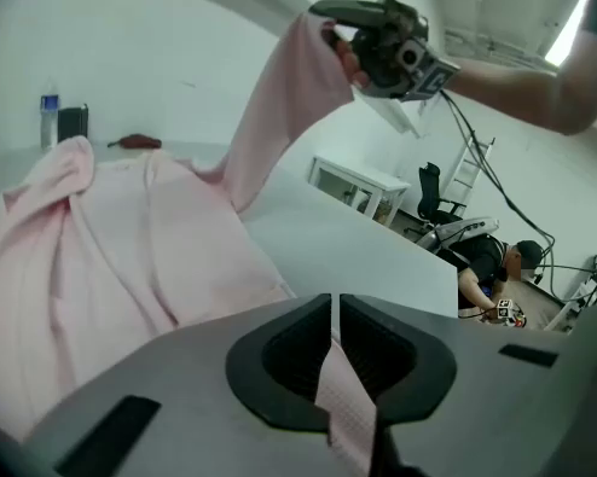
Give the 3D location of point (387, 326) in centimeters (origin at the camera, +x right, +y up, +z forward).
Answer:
(3.6, -3.9, 6.9)

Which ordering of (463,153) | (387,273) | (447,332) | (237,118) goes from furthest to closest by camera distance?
(463,153) > (237,118) > (387,273) > (447,332)

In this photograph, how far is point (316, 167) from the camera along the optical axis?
1.262 m

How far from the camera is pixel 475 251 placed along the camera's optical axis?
81.5 centimetres

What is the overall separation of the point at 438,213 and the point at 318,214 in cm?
244.0

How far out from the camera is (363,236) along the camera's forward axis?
1.265ft

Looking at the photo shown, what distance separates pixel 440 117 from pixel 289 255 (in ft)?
11.976

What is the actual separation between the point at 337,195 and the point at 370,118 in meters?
0.844

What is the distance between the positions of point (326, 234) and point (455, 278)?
303mm

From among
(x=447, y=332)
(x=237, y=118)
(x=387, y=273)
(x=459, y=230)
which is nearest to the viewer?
(x=447, y=332)

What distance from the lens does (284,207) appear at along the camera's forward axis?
1.337 ft

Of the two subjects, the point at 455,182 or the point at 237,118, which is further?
the point at 455,182

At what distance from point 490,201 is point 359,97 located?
8.961 ft

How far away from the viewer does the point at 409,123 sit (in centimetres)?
183.1

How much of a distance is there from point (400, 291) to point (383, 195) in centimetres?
94.8

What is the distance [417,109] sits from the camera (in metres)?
1.729

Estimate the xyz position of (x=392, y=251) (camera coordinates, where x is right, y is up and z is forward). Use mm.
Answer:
(197, -33, 357)

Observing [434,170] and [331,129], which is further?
[434,170]

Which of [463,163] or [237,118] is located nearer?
[237,118]

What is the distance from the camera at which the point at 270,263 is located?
0.254m

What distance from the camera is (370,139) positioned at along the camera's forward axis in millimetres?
1629

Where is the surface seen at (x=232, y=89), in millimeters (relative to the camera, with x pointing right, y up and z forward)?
(-320, 632, 640)

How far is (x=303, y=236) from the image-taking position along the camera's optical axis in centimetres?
33.4
